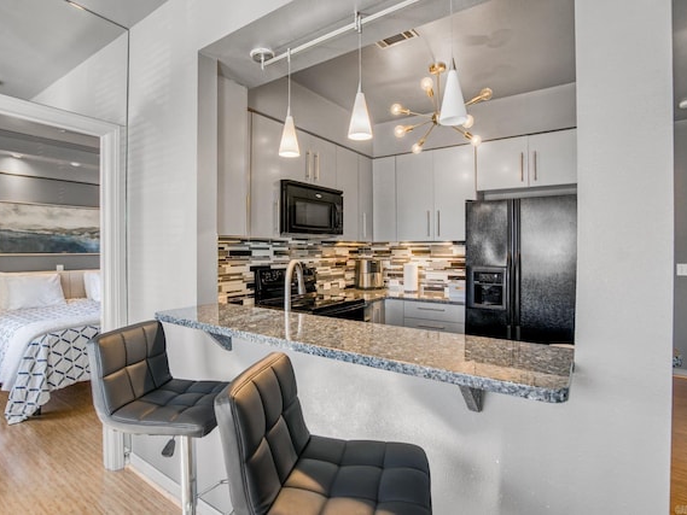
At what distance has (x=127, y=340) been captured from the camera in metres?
1.42

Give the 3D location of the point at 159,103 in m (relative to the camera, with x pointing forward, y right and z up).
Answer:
(2.19, -1.03, 0.87)

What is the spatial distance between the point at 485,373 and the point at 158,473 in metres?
2.07

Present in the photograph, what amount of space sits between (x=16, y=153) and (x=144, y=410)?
1.72 meters

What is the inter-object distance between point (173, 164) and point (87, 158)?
2.28 ft

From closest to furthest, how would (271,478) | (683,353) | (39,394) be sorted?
(271,478) → (39,394) → (683,353)

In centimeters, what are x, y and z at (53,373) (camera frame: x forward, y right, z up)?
(310, -232, -93)

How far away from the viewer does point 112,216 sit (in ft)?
7.64

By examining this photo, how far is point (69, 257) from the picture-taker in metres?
2.54

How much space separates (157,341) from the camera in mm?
1571

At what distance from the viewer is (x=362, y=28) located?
173 centimetres

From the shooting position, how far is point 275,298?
3.09 metres

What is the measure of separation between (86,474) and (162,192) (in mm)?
1721

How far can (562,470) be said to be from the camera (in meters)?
1.05

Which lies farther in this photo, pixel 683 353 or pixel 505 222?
pixel 683 353

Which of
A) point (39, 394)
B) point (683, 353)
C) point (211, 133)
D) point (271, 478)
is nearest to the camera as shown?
point (271, 478)

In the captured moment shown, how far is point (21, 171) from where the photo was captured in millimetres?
2152

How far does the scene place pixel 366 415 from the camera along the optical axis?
1.40 meters

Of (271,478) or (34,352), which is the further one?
(34,352)

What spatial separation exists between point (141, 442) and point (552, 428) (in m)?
2.22

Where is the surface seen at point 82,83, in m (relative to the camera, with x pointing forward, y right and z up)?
(2.25, -1.51, 1.01)

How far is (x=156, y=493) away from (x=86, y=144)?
205cm

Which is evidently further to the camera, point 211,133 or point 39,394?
point 39,394
